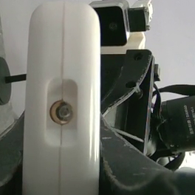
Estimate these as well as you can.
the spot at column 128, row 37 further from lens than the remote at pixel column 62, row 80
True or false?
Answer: True.
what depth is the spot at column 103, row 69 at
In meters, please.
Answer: 0.291 meters.
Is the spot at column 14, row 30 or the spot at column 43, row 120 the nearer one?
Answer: The spot at column 43, row 120.
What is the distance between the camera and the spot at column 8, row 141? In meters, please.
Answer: 0.096 meters.
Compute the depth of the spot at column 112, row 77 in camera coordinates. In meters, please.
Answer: 0.283 meters.
